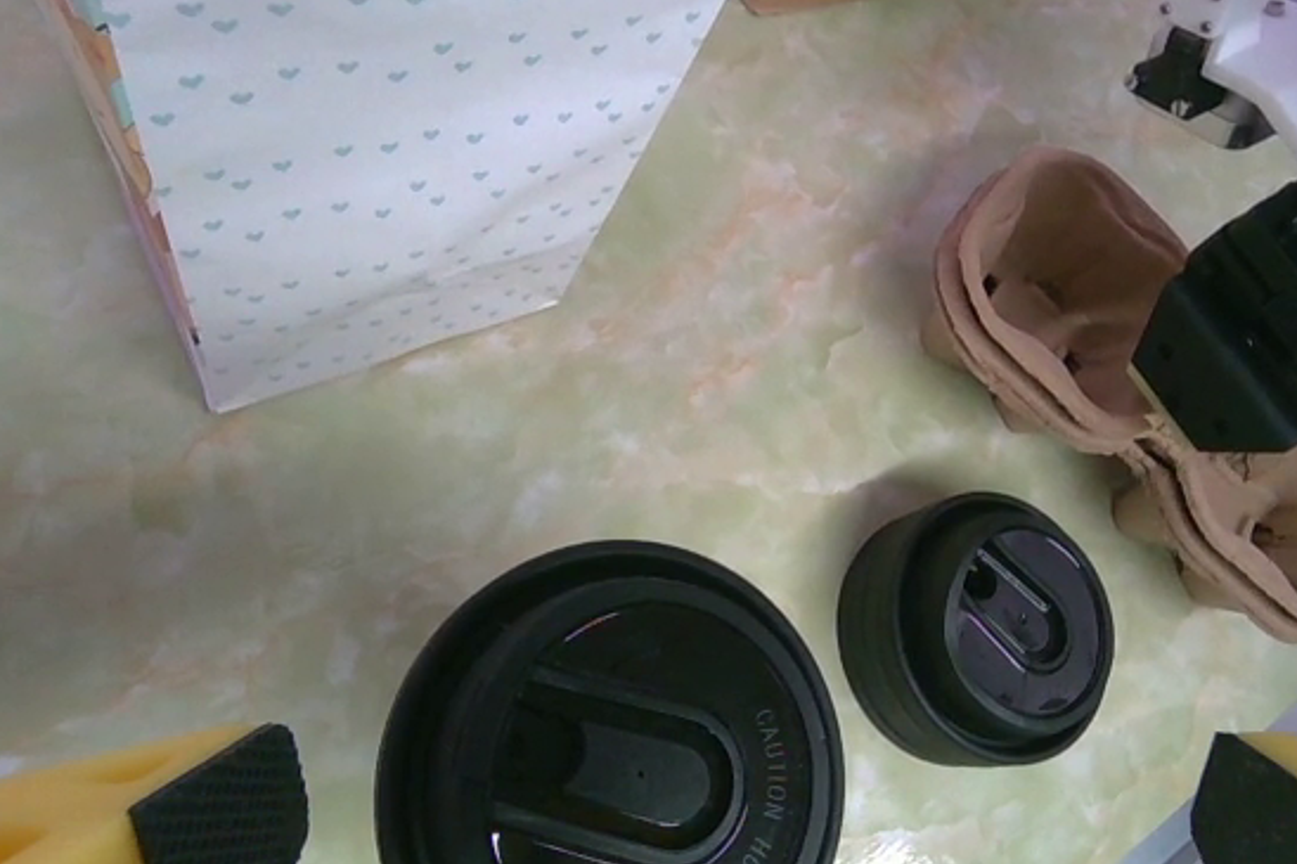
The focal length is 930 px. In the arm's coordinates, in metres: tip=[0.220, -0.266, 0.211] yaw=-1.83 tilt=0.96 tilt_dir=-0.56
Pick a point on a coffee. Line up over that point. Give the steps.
Coffee: at (614, 772)
Spot straight below the gripper: (582, 749)
Error right in the image ≈ 0.005 m
Error up in the image ≈ -0.004 m
Image right, in the arm's axes = (cos(yaw), sin(yaw)) = (cos(-1.83), sin(-1.83)) = (-0.256, -0.967)
Image up, in the arm's axes = (-sin(yaw), cos(yaw)) = (0.967, -0.256)
Move = error right * image right + error up * image up = 0.005 * (-0.256, -0.967) + (-0.004) * (0.967, -0.256) = (-0.005, -0.004) m
Target = tip + move = (0.220, -0.266) + (-0.005, -0.004) = (0.215, -0.270) m
Distance to move = sqrt((-0.005)^2 + (-0.004)^2) = 0.006 m
Already lined up (within 0.02 m)? 0.006 < 0.02, so yes
